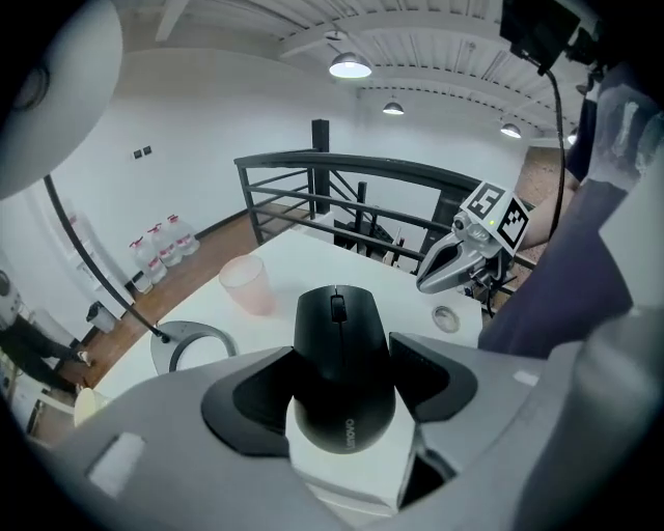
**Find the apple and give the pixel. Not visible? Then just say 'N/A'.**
N/A

**distance camera point (226, 196)**
The camera is 204.1 cm from point (226, 196).

**Tell me: point (372, 282) or point (277, 247), which is nearer the camera?**
point (372, 282)

